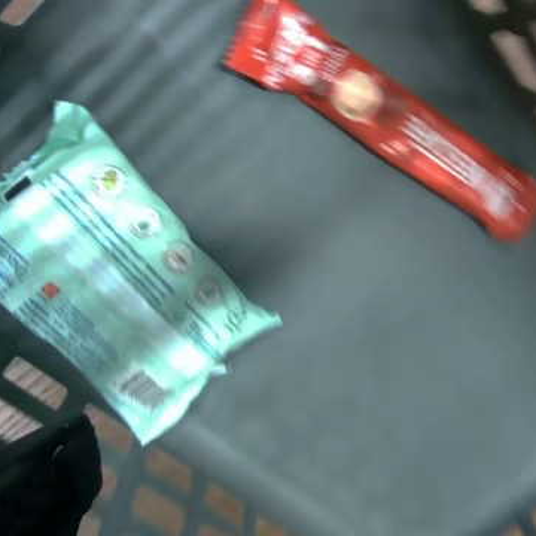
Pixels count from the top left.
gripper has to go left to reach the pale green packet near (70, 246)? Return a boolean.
true
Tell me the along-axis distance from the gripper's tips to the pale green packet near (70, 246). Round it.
0.09 m
